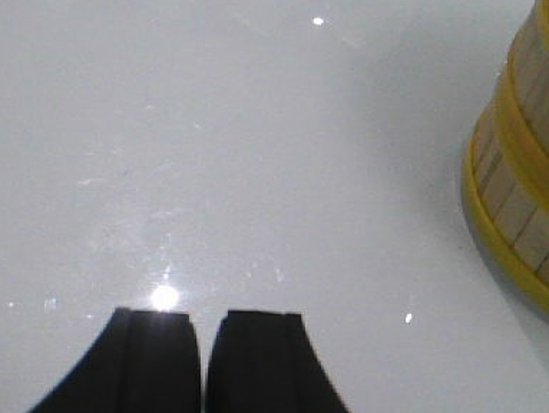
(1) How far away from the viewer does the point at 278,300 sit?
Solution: 37.0 cm.
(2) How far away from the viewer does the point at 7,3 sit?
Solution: 50.1 cm.
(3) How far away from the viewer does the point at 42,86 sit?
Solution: 44.9 cm.
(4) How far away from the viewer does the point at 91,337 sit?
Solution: 34.2 cm.
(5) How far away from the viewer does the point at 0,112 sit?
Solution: 43.1 cm.
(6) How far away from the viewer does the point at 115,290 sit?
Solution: 36.1 cm.
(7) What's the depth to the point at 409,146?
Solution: 45.0 cm.
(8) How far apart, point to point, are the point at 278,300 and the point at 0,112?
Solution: 21.5 cm.
